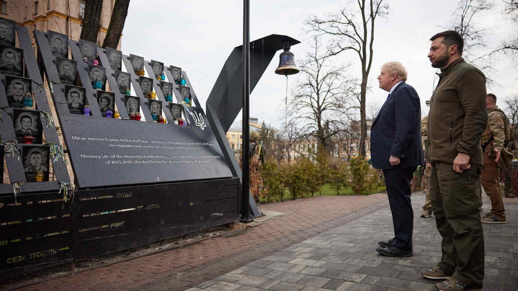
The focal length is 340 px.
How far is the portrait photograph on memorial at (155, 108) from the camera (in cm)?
594.5
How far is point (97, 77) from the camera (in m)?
5.195
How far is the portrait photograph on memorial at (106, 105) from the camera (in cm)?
512.5
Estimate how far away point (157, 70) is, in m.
6.445
